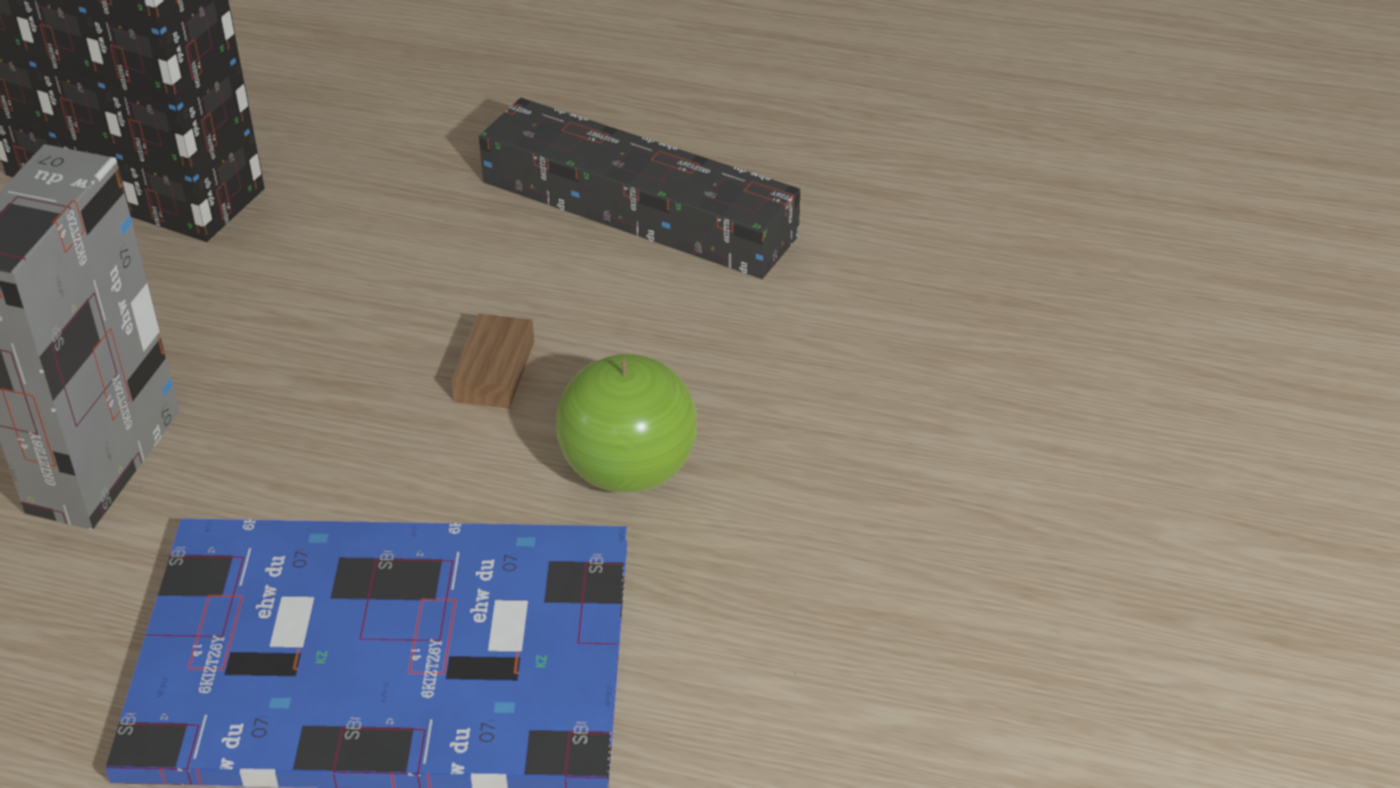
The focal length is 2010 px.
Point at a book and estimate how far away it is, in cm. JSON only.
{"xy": [378, 657], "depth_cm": 95.6}
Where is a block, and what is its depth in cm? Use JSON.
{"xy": [493, 361], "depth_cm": 110.2}
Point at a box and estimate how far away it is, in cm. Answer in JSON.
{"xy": [76, 339], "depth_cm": 98.1}
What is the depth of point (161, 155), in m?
1.175
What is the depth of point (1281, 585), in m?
1.000
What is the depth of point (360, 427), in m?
1.089
